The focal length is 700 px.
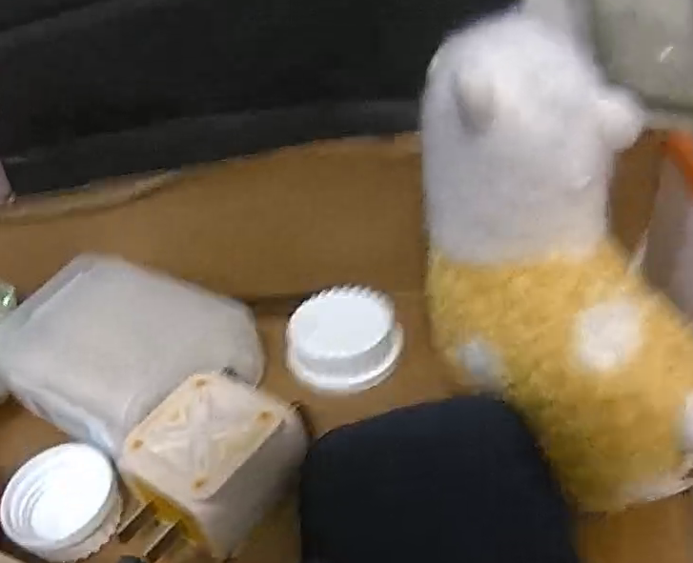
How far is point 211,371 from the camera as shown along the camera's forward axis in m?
0.216

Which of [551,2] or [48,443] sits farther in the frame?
[551,2]

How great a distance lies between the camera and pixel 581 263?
0.606ft

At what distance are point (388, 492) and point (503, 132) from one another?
0.308 ft

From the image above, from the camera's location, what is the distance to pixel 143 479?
0.186 m

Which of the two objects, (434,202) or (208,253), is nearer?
(434,202)

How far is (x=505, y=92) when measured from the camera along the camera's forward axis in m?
0.162

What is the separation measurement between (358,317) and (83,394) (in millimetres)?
97

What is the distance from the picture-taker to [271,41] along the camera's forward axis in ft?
0.894

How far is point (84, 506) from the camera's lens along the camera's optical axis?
7.86 inches

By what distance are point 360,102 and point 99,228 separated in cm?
11.5

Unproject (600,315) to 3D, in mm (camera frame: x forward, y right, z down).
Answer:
(175, 65, 7)

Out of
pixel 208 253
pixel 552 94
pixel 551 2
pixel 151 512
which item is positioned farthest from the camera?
pixel 551 2

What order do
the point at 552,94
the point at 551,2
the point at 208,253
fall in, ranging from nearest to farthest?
the point at 552,94 < the point at 208,253 < the point at 551,2

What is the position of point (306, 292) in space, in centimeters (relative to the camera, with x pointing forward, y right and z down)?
(26.9, -1.5, 0.4)

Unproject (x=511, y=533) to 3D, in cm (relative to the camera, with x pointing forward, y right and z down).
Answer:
(16.1, 4.1, 5.9)

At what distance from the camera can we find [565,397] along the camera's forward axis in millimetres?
175

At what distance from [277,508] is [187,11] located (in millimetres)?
194

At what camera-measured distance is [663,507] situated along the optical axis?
18.1 cm

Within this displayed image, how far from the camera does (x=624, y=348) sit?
0.168 meters

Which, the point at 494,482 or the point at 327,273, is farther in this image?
the point at 327,273

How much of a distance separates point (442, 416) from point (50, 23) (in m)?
0.230

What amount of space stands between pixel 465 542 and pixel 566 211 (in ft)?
0.284
